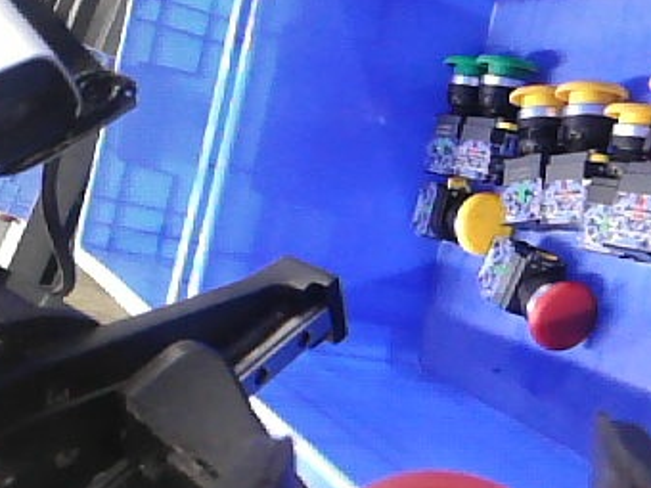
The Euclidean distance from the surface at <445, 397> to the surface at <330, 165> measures 165 millimetres.
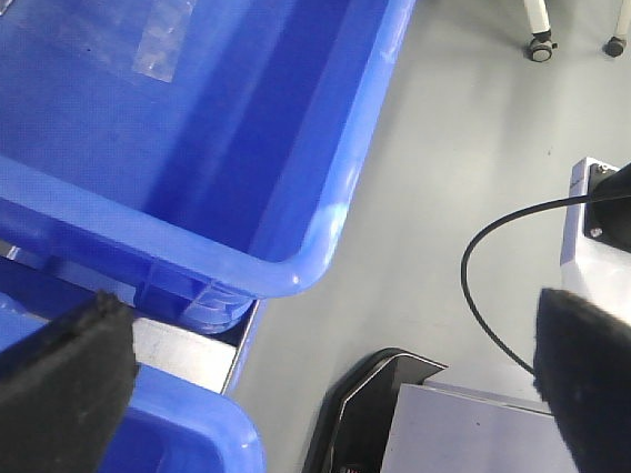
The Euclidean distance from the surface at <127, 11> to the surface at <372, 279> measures 845 millimetres.
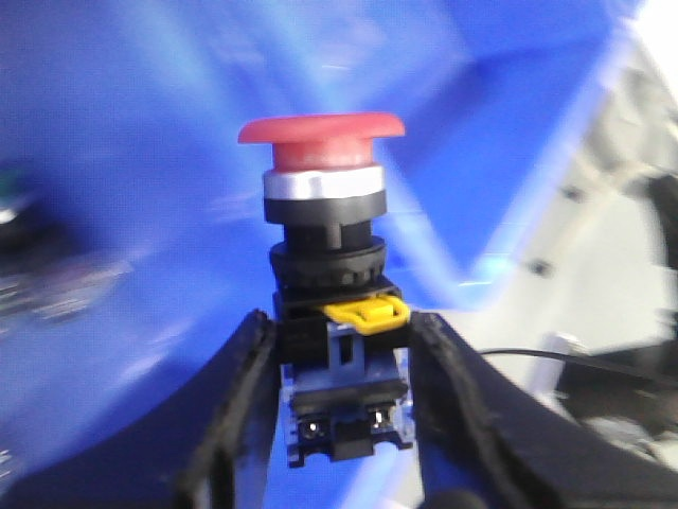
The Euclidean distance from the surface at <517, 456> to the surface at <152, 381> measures 267 millimetres.
